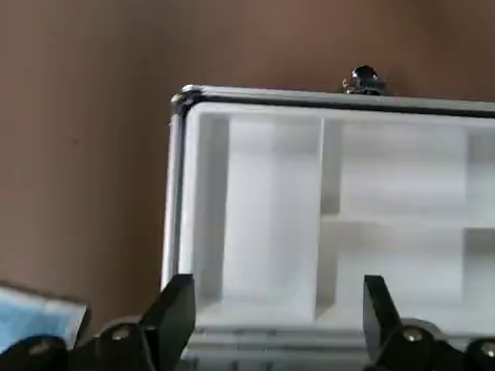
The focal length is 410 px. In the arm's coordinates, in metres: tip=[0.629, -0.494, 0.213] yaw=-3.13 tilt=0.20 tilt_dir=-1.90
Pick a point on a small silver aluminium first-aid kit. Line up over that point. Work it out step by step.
Small silver aluminium first-aid kit: at (358, 214)
Going straight down, the gripper lands at: (280, 240)
Offset right in the image ≈ 0.054 m
Offset up in the image ≈ 0.018 m
Image right, in the arm's axes = (cos(yaw), sin(yaw)) = (cos(-3.13), sin(-3.13)) = (-1.000, -0.012)
Image up, in the arm's axes = (-sin(yaw), cos(yaw)) = (0.012, -1.000)
Move = offset right × image right + offset up × image up = 0.054 × (-1.000, -0.012) + 0.018 × (0.012, -1.000) = (-0.054, -0.019) m
Goal = tip + move = (0.629, -0.494) + (-0.054, -0.019) = (0.575, -0.513) m
Distance to move = √((-0.054)² + (-0.019)²) = 0.057 m
Lined up before moving (within 0.02 m)? 0.057 ≥ 0.02, so no
